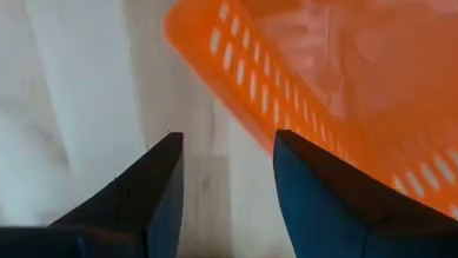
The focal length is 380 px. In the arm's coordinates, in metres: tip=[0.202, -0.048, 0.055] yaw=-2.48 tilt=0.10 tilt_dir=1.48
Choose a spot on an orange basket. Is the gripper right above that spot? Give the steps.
Orange basket: pixel (370, 34)
Going straight down, the gripper lands at: (230, 93)
Error right in the picture ≈ 0.058 m
Error up in the picture ≈ 0.014 m
Picture right, in the arm's axes = (cos(yaw), sin(yaw)) = (cos(-2.48), sin(-2.48)) = (-0.789, -0.614)
Picture up, in the arm's axes = (-sin(yaw), cos(yaw)) = (0.614, -0.789)
Move = error right · picture right + error up · picture up = 0.058 · (-0.789, -0.614) + 0.014 · (0.614, -0.789) = (-0.037, -0.047) m
New position = tip + move = (0.202, -0.048) + (-0.037, -0.047) = (0.165, -0.095) m
Distance to move = √((-0.037)² + (-0.047)²) = 0.060 m
Lined up (within 0.02 m)? 0.060 ≥ 0.02, so no
